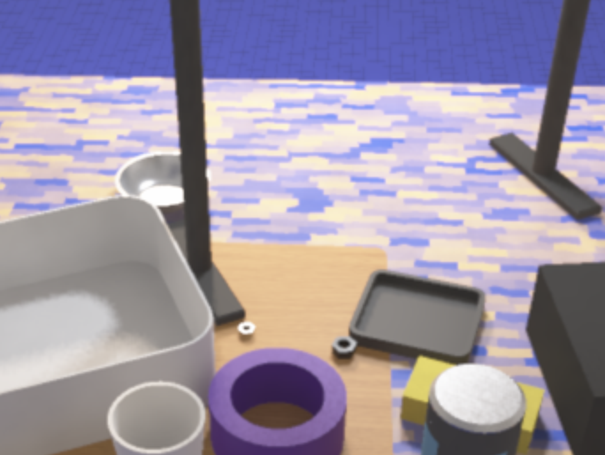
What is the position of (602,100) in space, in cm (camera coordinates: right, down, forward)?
(35.1, -14.8, 132.3)

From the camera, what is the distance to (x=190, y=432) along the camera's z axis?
0.80 m

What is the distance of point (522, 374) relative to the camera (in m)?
0.94

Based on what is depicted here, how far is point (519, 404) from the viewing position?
2.444 ft

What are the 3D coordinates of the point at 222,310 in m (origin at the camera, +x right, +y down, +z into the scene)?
(-0.075, 0.077, 0.985)

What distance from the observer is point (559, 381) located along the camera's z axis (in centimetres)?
89.5

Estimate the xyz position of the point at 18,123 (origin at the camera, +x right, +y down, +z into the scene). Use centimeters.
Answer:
(-34.5, -12.8, 127.8)

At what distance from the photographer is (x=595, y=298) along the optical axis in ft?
2.98

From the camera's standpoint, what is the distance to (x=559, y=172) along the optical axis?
117.5 cm

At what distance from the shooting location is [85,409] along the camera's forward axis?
0.84 meters

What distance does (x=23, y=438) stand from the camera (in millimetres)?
831

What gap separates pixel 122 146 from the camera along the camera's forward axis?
123.7 centimetres
